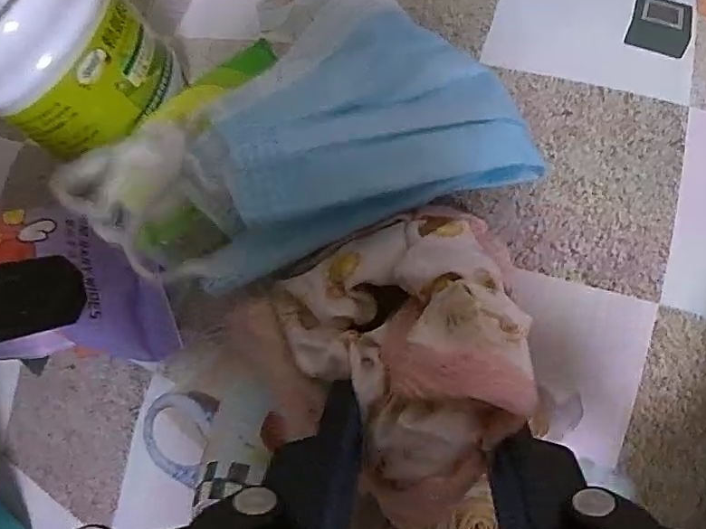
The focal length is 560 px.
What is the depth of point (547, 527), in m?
0.075
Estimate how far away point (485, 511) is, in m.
0.125
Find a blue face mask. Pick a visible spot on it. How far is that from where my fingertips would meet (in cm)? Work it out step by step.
Where the fingertips would meet: at (420, 403), depth ~ 12.9 cm
Blue face mask: at (373, 120), depth ~ 13.1 cm
Forward = object depth - fingertip depth = 13.1 - 12.9 = 0.2 cm
Right of the fingertips ~ -1.1 cm
Down from the fingertips ~ -6.8 cm
Straight-line distance = sqrt(forward**2 + right**2 + down**2) = sqrt(0.2**2 + (-1.1)**2 + (-6.8)**2) = 6.9 cm
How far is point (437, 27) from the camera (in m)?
0.176
